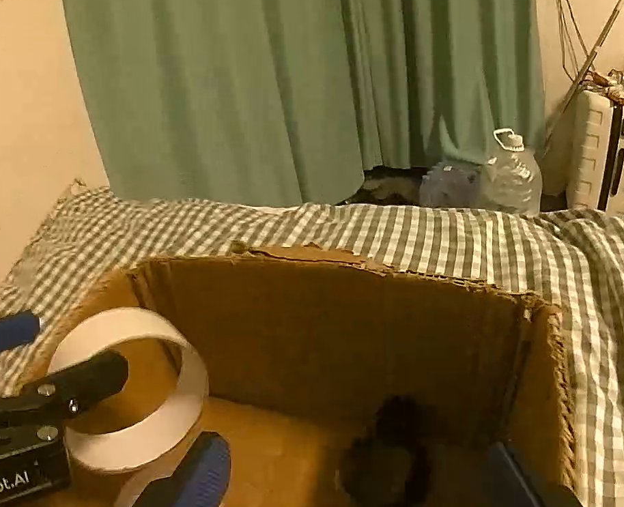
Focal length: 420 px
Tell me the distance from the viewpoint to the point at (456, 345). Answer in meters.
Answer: 0.216 m.
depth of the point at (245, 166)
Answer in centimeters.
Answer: 137.0 cm.
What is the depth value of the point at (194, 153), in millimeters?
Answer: 1162 mm.
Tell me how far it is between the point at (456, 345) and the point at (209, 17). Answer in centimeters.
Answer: 123.2 cm.
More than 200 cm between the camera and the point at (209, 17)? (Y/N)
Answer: N.
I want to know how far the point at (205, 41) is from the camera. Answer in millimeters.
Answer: 1106 mm.
